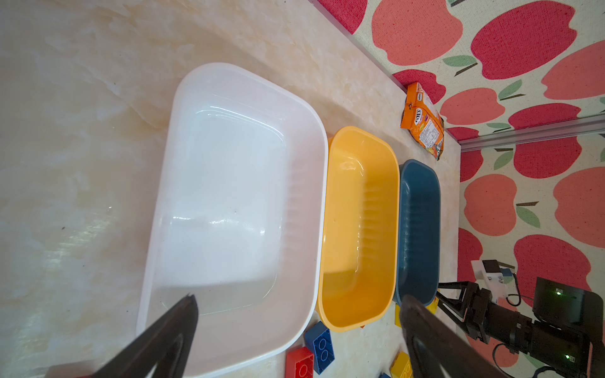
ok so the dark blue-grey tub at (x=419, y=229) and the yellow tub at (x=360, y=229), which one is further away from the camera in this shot Farther: the dark blue-grey tub
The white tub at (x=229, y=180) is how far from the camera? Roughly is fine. 10 inches, roughly.
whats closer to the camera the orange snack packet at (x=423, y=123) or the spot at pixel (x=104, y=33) The closer one is the spot at pixel (x=104, y=33).
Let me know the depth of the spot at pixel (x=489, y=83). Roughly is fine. About 20 inches from the camera.
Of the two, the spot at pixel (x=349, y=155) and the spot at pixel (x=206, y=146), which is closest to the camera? the spot at pixel (x=206, y=146)
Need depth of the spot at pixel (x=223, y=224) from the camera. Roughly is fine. 9 inches from the camera.
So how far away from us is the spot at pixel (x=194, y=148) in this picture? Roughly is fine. Around 9 inches.
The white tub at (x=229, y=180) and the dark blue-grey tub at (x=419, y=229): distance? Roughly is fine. ~16 inches
